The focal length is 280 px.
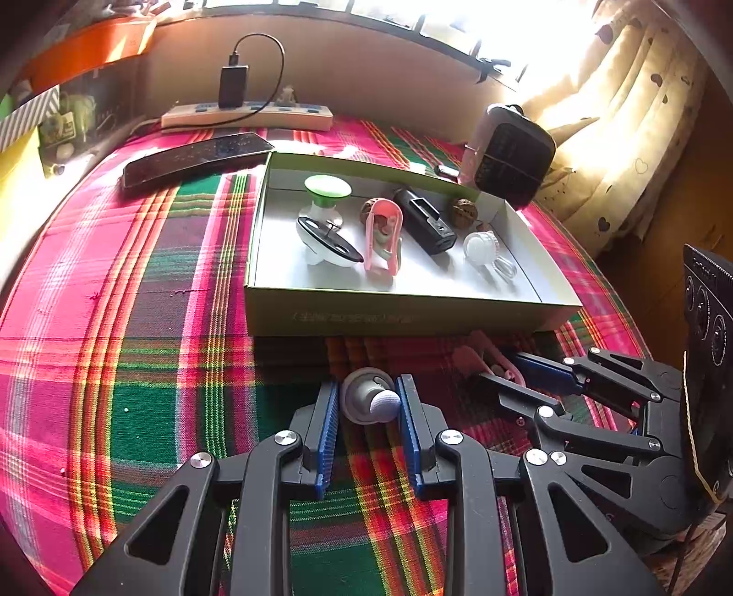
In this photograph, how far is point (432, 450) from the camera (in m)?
0.074

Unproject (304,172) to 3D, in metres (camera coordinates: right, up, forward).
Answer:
(-0.051, 0.114, 0.207)

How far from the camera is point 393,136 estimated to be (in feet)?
1.377

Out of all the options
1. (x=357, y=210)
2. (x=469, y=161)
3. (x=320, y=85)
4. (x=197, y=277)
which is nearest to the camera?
(x=197, y=277)

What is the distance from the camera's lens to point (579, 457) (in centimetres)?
7.3

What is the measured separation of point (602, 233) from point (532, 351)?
87.2cm

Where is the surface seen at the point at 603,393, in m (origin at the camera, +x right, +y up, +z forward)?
(0.137, -0.048, 0.116)

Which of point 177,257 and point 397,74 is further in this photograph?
point 397,74

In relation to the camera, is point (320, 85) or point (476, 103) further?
point (476, 103)

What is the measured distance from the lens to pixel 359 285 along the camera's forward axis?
17.2 centimetres

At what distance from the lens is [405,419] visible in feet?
0.298

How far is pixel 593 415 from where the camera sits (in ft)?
0.540

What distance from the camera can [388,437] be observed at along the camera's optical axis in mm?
122

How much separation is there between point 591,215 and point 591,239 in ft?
0.309

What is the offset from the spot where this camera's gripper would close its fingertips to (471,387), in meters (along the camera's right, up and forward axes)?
(0.058, -0.007, 0.014)

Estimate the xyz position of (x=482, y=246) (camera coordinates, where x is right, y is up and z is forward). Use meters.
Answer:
(0.094, 0.052, 0.211)

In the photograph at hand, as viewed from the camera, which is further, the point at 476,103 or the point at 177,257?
the point at 476,103

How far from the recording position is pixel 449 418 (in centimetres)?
13.6

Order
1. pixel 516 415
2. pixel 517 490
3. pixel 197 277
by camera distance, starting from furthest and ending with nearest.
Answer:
pixel 197 277 → pixel 516 415 → pixel 517 490

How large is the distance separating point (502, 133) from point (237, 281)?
322 millimetres

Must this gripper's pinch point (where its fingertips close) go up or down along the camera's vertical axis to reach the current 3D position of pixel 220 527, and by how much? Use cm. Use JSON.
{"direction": "down", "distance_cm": 2.3}

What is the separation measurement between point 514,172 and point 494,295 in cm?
20.1

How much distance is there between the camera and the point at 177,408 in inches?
3.95

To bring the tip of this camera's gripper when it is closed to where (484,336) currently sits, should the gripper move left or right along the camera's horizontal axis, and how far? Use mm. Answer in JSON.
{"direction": "right", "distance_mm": 70}

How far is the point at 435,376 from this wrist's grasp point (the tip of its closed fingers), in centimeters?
4.3

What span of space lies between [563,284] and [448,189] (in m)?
0.139

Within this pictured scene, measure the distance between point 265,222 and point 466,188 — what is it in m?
0.190
